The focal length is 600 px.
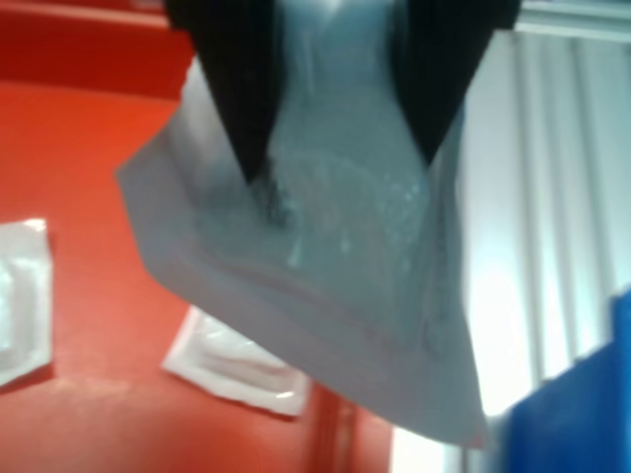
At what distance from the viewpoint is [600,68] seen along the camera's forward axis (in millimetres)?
406

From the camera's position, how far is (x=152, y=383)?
296 mm

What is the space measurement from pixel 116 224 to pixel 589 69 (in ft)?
1.043

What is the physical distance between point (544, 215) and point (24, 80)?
32.2 cm

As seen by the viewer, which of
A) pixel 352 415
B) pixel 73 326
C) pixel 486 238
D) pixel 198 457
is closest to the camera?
pixel 352 415

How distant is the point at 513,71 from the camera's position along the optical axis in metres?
0.401

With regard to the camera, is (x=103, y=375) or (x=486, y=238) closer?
(x=103, y=375)

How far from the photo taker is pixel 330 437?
0.246 m

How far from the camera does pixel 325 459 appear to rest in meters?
0.285

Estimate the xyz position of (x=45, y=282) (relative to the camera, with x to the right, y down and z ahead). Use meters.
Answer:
(-0.140, 0.027, 0.314)

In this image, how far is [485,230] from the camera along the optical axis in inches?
13.63

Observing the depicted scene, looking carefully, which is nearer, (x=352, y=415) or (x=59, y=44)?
(x=352, y=415)

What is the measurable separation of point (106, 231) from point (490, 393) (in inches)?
8.65

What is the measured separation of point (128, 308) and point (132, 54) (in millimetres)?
144

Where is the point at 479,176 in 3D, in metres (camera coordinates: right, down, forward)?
(0.098, -0.032, 0.362)

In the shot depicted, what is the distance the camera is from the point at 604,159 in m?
0.373

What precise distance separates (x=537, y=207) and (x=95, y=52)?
0.889ft

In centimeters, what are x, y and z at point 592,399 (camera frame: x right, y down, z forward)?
(9.8, 6.0, 21.5)

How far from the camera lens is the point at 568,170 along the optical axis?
1.205 feet

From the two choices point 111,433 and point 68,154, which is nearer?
point 111,433

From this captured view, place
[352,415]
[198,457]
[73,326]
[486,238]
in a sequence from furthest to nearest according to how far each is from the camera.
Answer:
[486,238]
[73,326]
[198,457]
[352,415]

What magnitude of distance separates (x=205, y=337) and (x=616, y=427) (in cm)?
18.0

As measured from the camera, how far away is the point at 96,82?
366 millimetres
